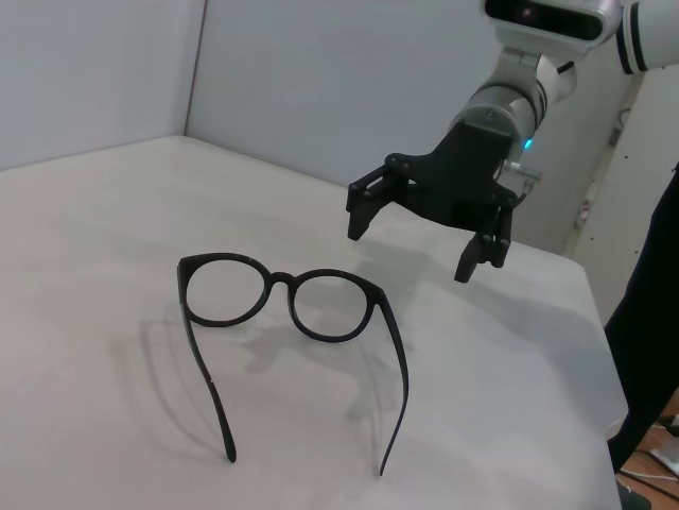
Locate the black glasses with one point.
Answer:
(280, 277)

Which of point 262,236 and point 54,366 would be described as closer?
point 54,366

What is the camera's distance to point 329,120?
2.912ft

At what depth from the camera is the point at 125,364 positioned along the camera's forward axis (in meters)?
0.387

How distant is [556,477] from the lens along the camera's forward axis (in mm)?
390

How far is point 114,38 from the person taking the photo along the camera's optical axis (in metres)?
0.721

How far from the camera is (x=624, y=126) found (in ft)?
6.116

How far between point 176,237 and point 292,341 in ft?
0.605

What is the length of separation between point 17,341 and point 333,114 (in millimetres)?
588

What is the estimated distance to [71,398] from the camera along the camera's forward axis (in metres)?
0.347

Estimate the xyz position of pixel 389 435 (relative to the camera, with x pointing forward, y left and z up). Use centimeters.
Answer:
(38.8, -3.4, -10.6)

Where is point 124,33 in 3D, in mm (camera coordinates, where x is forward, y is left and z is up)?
(736, 235, 253)

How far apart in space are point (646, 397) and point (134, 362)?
0.998 meters

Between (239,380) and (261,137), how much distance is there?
579 mm

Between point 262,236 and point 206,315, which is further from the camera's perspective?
point 262,236

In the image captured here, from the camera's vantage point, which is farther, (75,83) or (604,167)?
(604,167)

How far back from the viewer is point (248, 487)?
1.045 ft

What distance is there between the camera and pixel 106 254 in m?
0.518
